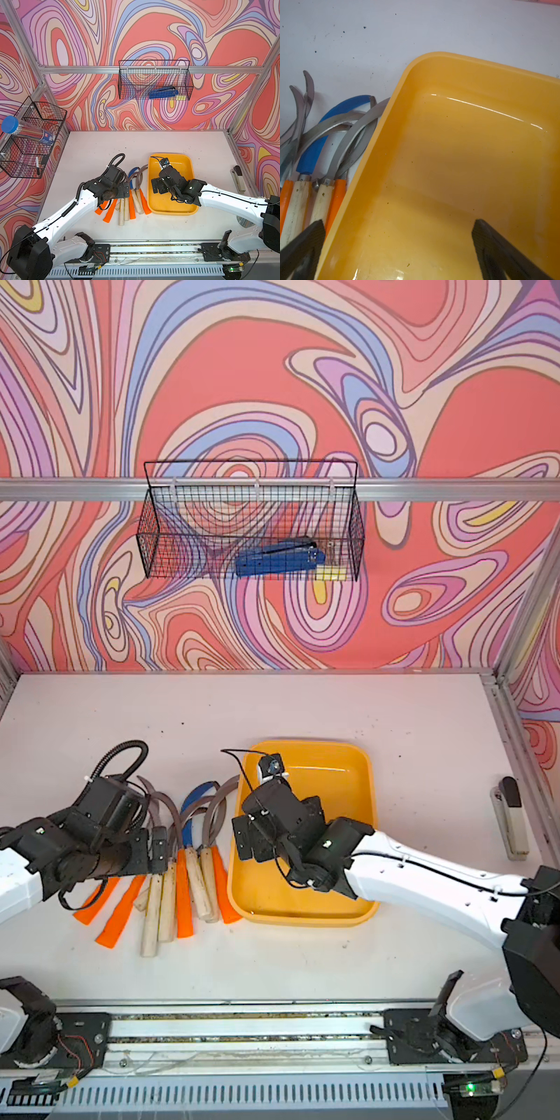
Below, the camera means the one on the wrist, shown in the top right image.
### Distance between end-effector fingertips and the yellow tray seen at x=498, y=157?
About 7.9 in

